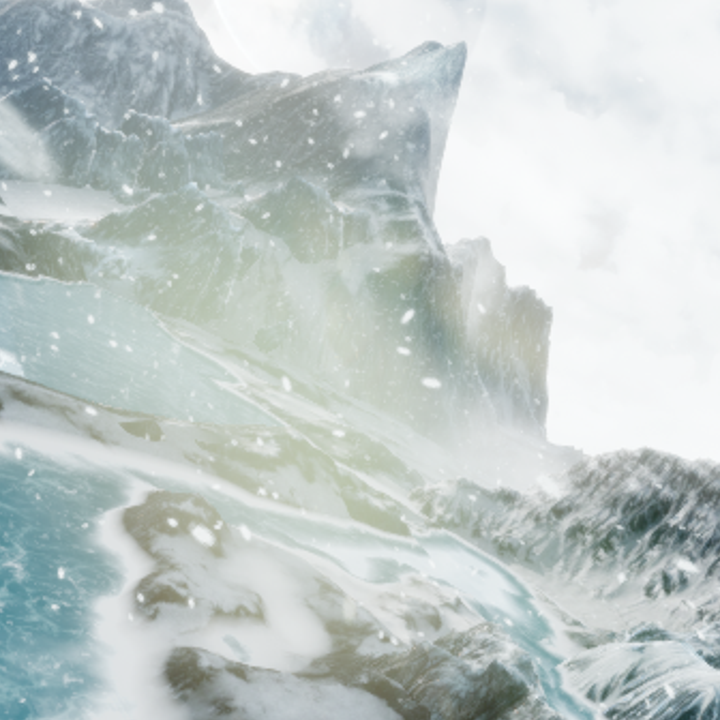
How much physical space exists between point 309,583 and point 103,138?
42689 millimetres

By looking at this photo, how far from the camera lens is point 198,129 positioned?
55.2 m

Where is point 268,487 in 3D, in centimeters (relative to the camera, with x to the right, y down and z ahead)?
(-152, 220, 1235)

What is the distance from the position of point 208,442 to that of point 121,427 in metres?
1.77

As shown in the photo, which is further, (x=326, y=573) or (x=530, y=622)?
(x=530, y=622)

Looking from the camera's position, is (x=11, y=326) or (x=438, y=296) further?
(x=438, y=296)

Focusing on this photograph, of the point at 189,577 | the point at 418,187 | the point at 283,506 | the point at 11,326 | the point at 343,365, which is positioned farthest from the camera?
the point at 418,187

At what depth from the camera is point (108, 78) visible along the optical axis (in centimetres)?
8178

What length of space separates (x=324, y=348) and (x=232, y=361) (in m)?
10.3

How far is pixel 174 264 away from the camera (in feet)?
108

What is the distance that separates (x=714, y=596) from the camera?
16.2 m

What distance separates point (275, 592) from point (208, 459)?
13.1ft

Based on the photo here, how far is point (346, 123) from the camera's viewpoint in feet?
194

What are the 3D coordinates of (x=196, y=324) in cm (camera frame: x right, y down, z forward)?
(-744, -172, 3304)

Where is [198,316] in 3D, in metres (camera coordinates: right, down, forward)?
(-7.39, -2.13, 33.25)

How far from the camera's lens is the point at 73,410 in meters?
10.8

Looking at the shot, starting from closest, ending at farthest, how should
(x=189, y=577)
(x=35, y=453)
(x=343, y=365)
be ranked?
(x=189, y=577) → (x=35, y=453) → (x=343, y=365)

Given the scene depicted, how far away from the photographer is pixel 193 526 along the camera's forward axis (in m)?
8.57

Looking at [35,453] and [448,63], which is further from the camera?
[448,63]

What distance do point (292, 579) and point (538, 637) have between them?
242 inches

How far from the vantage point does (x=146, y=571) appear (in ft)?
24.6

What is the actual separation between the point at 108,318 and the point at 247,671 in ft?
67.2

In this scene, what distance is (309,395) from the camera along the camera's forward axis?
92.1 feet
